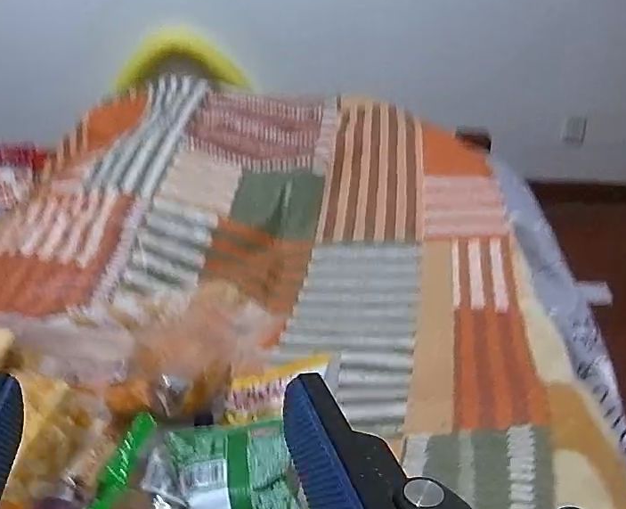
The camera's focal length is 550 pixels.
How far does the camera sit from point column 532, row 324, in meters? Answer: 0.488m
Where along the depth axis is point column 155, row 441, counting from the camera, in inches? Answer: 9.6in
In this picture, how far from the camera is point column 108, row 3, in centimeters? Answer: 136.9cm
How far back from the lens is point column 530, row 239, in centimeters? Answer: 64.4cm
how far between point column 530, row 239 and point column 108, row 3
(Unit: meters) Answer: 1.297m
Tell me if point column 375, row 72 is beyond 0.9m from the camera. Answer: yes
